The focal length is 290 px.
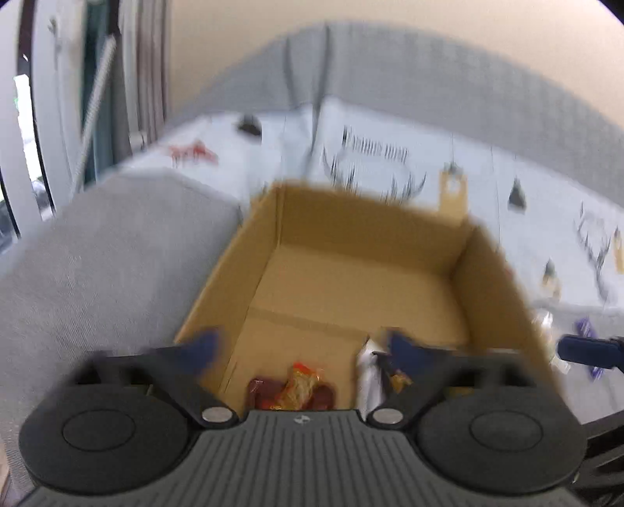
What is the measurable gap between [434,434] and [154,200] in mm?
277

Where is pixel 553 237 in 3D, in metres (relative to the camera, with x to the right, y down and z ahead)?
(0.527, -0.053, 0.450)

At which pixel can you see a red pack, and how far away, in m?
[293, 394], 0.229 m

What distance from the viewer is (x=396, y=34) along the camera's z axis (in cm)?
47.0

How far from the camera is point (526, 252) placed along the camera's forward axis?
17.44 inches

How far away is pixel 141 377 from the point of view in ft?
0.244

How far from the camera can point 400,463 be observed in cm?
4.5

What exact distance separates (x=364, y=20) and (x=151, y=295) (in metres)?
0.791

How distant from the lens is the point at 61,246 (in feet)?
0.552

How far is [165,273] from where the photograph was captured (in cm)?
20.5

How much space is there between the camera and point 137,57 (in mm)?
552

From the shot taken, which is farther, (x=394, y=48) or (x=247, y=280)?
(x=394, y=48)

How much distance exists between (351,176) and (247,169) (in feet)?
0.600

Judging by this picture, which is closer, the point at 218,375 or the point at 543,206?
the point at 218,375

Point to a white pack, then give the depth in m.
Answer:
(369, 382), 0.244 m

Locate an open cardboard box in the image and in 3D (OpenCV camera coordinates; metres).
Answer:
[351, 218], at (0.059, -0.058, 0.373)

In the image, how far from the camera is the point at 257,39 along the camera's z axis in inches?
25.15

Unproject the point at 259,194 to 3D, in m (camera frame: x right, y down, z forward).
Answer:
(-0.054, -0.079, 0.330)

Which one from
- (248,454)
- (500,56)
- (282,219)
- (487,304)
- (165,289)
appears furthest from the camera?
(500,56)

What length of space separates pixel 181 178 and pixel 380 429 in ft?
0.985
